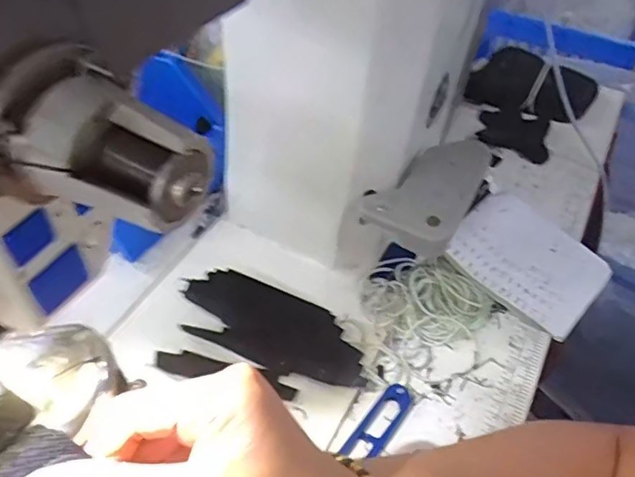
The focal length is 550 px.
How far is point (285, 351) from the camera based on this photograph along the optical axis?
40.5cm

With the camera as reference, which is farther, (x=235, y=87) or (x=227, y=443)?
(x=235, y=87)

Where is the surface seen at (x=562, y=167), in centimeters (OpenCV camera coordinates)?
(25.2, -7.3, 54.4)

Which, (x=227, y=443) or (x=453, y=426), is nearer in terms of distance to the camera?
(x=227, y=443)

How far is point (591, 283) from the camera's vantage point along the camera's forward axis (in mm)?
445

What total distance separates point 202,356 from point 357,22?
247mm

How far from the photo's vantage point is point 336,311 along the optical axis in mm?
435

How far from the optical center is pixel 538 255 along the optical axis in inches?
18.18

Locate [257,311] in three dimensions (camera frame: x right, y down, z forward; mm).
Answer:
(-46, 56, 423)

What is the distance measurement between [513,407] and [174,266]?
288 millimetres

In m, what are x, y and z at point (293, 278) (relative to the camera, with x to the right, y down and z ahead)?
(-0.019, 0.033, 0.451)

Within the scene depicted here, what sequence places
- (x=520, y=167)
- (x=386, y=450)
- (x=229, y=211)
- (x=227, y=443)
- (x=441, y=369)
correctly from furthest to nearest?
(x=520, y=167)
(x=229, y=211)
(x=441, y=369)
(x=386, y=450)
(x=227, y=443)

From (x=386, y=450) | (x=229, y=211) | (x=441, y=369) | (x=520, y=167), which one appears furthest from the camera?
(x=520, y=167)

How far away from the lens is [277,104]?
0.382 metres

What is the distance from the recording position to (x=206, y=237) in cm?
47.5

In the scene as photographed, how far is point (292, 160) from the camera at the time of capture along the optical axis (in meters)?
0.406

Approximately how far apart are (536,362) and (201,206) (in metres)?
0.306

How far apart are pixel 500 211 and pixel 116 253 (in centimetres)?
33.1

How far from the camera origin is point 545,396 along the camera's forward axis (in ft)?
2.618

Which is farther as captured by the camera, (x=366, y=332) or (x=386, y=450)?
(x=366, y=332)

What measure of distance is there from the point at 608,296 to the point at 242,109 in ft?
1.735

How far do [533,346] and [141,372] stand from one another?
292 mm

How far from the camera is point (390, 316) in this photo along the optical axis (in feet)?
1.414
